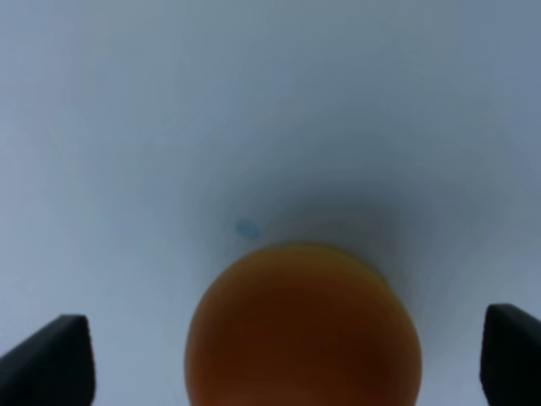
From where the picture was taken, the fruit located at (303, 331) is about 0.131 meters away.
From where the picture was taken, the point at (250, 44) is about 0.159 meters away.
From where the picture was taken, the point at (318, 139) is about 0.162 meters away.
From where the picture was taken, the point at (513, 224) is about 0.161 meters away.
From where the picture was taken, the point at (483, 99) is about 0.154 meters away.
From where the picture was taken, the point at (253, 30) is about 0.158 meters away.
The depth of the point at (435, 59) is 0.154 meters.
